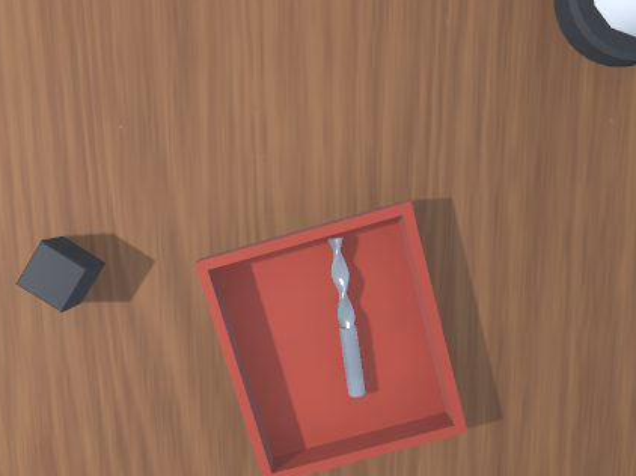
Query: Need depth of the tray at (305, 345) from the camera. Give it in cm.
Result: 36.1 cm.
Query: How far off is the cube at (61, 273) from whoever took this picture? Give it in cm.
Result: 32.1 cm.
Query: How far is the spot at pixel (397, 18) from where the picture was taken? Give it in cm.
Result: 35.0 cm.
